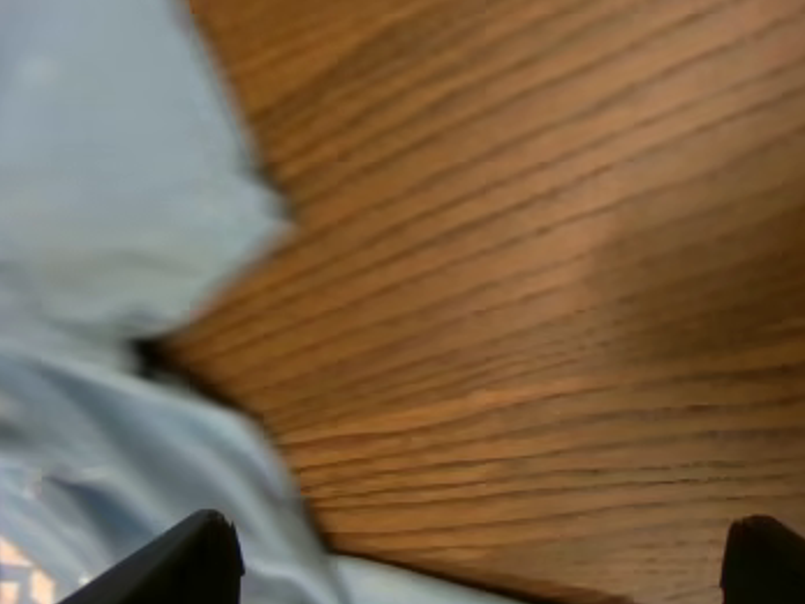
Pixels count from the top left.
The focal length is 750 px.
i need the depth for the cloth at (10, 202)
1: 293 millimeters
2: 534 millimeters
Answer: 1
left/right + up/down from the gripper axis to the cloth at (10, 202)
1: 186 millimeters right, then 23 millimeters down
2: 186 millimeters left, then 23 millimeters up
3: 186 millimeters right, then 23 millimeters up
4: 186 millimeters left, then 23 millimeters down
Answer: 4
